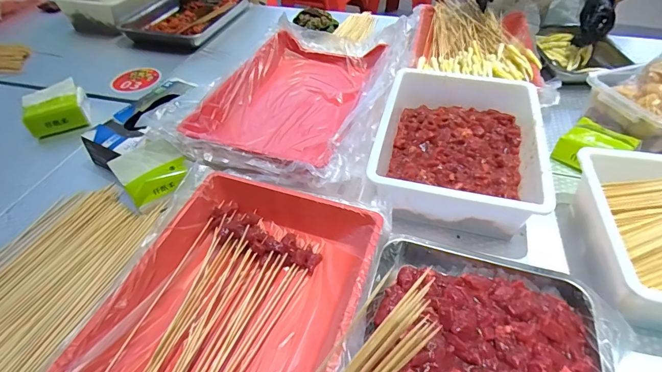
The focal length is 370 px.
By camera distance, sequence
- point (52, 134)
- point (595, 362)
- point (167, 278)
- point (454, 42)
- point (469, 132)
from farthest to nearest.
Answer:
point (454, 42) > point (52, 134) > point (469, 132) > point (167, 278) > point (595, 362)

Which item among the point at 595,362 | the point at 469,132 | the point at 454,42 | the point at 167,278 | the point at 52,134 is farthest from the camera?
the point at 454,42

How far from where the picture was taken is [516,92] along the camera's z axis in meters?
0.661

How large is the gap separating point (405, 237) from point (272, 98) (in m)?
0.401

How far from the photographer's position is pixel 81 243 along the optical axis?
21.30 inches

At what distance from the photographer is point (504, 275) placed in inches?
18.10

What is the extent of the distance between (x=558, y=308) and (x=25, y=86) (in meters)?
1.299

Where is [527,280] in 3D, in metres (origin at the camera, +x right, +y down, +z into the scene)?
(0.239, 0.115, 0.455)

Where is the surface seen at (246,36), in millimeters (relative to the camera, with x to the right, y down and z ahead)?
(-275, -487, 1217)

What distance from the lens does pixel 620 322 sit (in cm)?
42.1

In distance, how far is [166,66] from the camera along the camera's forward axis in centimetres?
112.8

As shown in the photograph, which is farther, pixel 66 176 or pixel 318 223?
pixel 66 176

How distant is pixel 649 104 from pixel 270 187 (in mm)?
629

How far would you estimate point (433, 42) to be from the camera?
2.872 ft

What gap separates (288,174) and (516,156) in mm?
370

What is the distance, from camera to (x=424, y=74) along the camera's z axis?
2.281 ft

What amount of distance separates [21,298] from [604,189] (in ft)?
2.535

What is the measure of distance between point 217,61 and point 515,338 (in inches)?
37.83

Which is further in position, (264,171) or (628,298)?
(264,171)

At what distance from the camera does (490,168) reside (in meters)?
0.603

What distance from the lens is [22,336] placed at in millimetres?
445

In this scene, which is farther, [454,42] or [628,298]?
[454,42]

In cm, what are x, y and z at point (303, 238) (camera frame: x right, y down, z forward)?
(-3.8, 7.1, 50.9)
